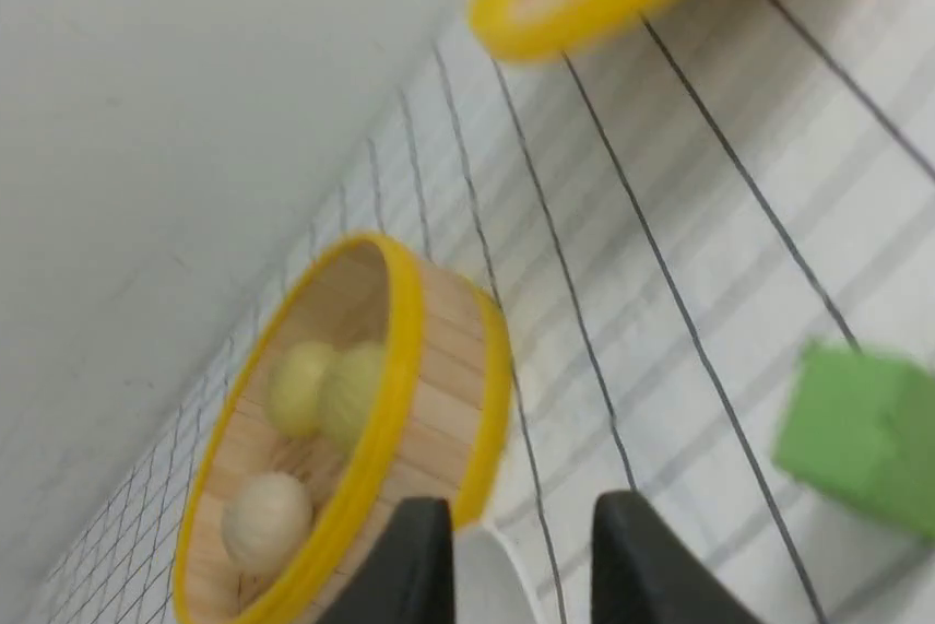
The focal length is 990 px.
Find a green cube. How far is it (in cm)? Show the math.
Position in the image: (879, 433)
Endpoints: (851, 505), (909, 360)
Size in the image = sqrt((909 - 851)^2 + (505 - 360)^2) = 156 px
Real size: about 3.8 cm
Distance from the camera = focal length * real size / size in the image = 990 * 3.8 / 156 = 24.1 cm
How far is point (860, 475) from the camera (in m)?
0.242
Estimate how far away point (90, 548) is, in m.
0.972
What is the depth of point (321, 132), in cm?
84.1
